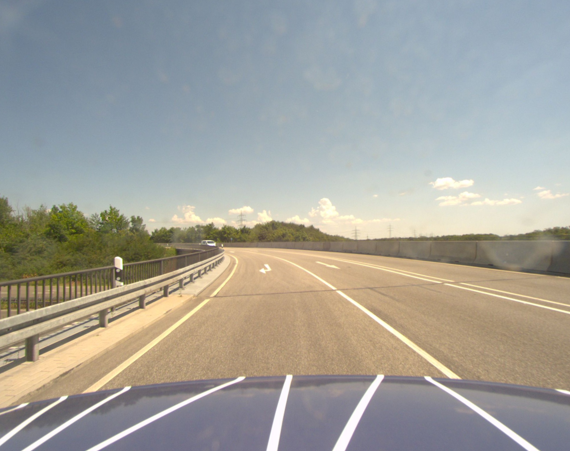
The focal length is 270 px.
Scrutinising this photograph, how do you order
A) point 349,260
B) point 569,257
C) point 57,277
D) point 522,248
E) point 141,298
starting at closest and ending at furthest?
point 141,298 → point 569,257 → point 522,248 → point 349,260 → point 57,277

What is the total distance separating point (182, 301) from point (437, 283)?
829 cm

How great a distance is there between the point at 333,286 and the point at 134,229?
6625cm

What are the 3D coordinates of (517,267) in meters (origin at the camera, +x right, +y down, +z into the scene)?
(9.51, 1.71, 10.75)

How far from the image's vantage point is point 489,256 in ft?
40.2

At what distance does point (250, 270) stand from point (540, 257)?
13.2 meters

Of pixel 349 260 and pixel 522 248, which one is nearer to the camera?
pixel 522 248

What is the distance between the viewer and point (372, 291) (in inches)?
326

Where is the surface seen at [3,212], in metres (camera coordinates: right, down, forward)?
(-71.85, -3.20, 70.59)

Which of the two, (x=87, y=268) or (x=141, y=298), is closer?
(x=141, y=298)

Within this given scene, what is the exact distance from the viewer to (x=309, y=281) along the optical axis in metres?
10.7

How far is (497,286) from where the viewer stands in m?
8.10

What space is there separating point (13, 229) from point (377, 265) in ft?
264

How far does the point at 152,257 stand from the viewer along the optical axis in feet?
199

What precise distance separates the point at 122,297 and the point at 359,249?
2390cm

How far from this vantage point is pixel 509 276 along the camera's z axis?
390 inches

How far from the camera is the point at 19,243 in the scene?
55.1 m

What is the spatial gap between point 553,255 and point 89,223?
83022 mm

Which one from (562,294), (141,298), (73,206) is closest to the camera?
(141,298)

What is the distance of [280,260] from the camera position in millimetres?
22013

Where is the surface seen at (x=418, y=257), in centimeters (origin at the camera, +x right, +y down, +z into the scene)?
(882, 211, 1754)

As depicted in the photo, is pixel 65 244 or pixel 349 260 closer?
pixel 349 260

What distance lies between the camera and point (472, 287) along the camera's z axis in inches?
324
